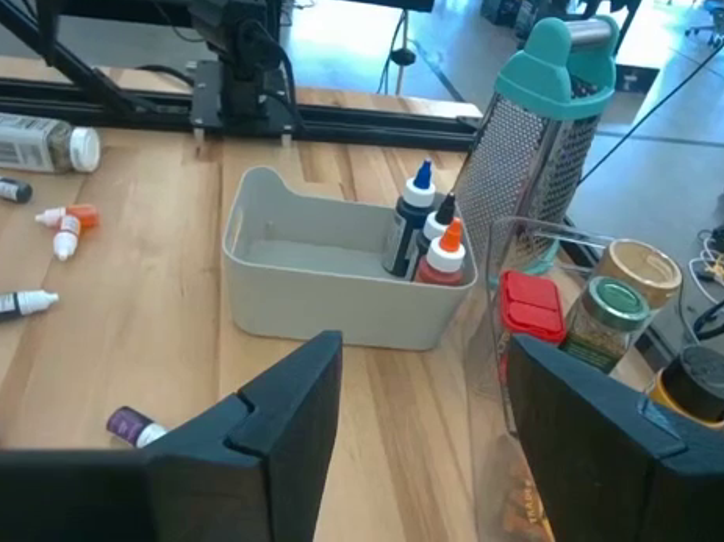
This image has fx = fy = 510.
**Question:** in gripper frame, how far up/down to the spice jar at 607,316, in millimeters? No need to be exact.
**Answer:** Down 103 mm.

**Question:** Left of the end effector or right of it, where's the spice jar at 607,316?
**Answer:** Right.

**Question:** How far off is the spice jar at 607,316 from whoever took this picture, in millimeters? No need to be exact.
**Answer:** 354 mm.

